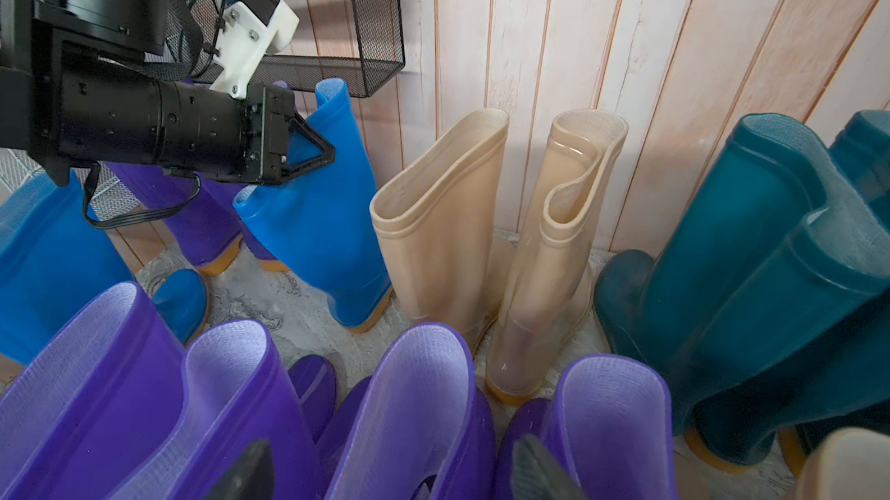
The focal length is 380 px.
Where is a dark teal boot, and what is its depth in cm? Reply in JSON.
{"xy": [782, 252], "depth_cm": 22.4}
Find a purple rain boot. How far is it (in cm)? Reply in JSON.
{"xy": [205, 226], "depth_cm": 59.4}
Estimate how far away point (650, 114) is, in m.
0.473
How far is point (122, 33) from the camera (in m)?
0.212
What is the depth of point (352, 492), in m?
0.152
